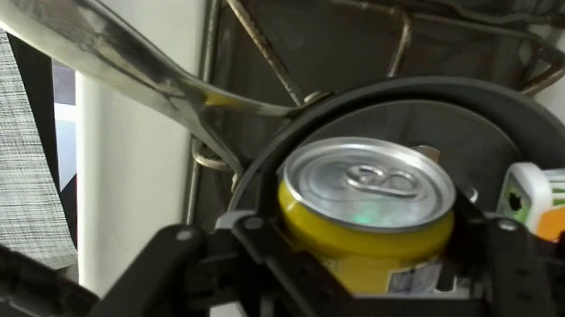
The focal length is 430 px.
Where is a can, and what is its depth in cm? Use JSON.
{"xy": [364, 234], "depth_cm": 12.0}
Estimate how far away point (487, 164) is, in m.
0.242
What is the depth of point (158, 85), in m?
0.172
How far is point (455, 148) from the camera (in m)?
0.239
